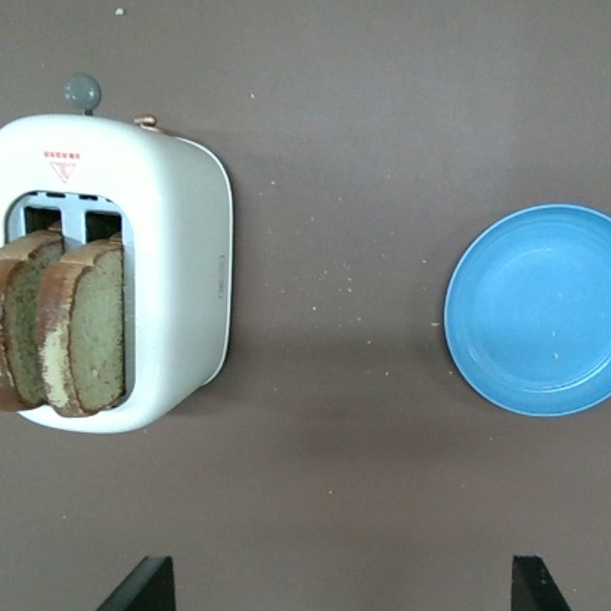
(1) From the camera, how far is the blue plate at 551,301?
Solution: Looks like 54.1 cm.
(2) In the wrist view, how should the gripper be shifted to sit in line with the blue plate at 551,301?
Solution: Adjust 17.0 cm to the right and 7.6 cm up.
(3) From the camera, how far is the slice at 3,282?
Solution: It's roughly 32.7 cm from the lens.
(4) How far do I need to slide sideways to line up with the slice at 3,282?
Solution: It comes to 20.7 cm to the left.
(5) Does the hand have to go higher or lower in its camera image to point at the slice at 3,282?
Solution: Shift up, then it points at the slice at 3,282.
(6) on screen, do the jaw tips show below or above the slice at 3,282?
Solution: In the image, the jaw tips are below the slice at 3,282.
